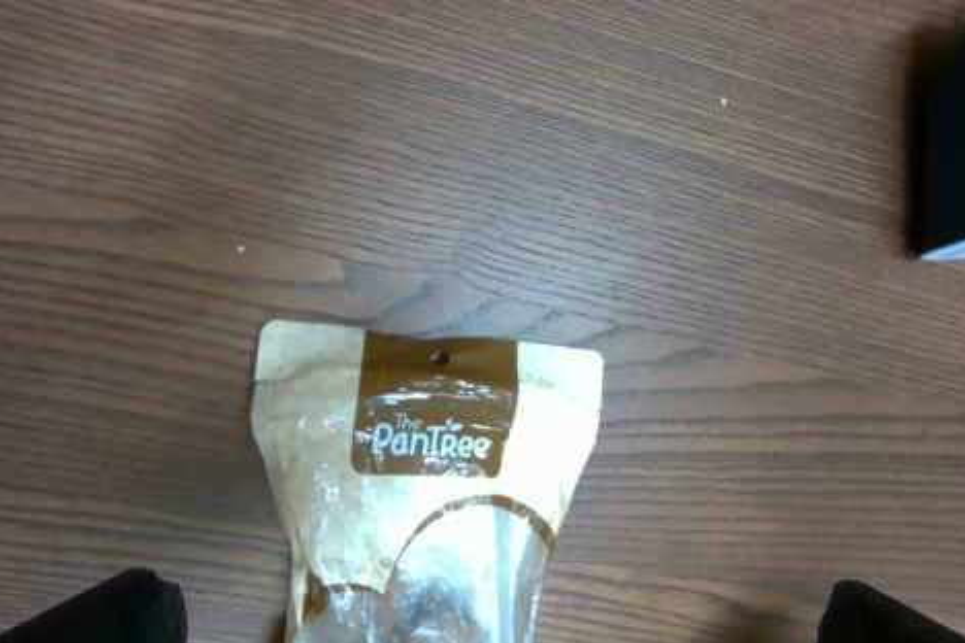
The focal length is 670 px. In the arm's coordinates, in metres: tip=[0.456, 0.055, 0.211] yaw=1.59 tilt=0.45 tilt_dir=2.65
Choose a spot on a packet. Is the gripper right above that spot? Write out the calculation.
Packet: pixel (425, 433)
Where the gripper would land: (387, 422)
Error right in the picture ≈ 0.016 m
Error up in the picture ≈ -0.005 m
Picture right, in the arm's axes = (cos(yaw), sin(yaw)) = (cos(1.59), sin(1.59)) = (-0.019, 1.000)
Picture up, in the arm's axes = (-sin(yaw), cos(yaw)) = (-1.000, -0.019)
Move = error right * picture right + error up * picture up = 0.016 * (-0.019, 1.000) + (-0.005) * (-1.000, -0.019) = (0.005, 0.016) m
New position = tip + move = (0.456, 0.055) + (0.005, 0.016) = (0.461, 0.071) m
Distance to move = sqrt(0.005^2 + 0.016^2) = 0.017 m
Lined up (within 0.02 m)? 0.017 < 0.02, so yes
